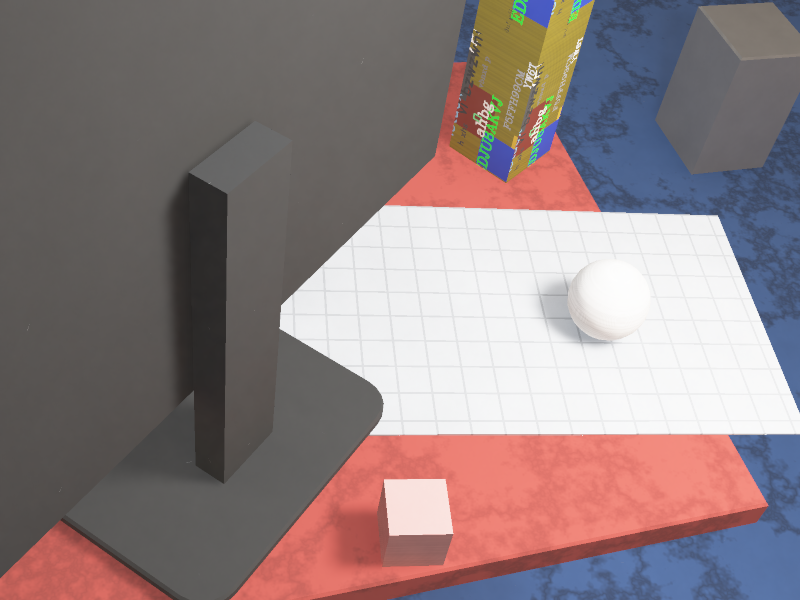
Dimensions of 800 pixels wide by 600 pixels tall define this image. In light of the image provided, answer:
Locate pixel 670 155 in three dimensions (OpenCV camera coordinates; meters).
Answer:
(0.592, -0.316, 2.344)

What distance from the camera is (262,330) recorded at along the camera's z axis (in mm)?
662

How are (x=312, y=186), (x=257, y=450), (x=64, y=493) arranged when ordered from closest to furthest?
(x=64, y=493) < (x=312, y=186) < (x=257, y=450)

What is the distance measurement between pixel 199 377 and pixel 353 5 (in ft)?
0.799

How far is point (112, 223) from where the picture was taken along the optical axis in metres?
0.510

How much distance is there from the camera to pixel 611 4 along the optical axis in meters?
2.731

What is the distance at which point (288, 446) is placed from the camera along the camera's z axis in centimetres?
76.3

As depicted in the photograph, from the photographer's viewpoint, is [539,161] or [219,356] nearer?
[219,356]

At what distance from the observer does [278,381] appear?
2.626 feet

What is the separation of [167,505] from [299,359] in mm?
156

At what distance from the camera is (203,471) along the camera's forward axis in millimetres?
740

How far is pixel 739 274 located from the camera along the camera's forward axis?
3.144 ft

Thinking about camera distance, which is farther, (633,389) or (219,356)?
(633,389)

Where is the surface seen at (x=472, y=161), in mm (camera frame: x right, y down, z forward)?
(69, -132, 1018)

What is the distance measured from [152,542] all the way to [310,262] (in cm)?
21.5

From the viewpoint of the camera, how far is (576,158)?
229.5 cm

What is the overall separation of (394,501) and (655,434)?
0.235m
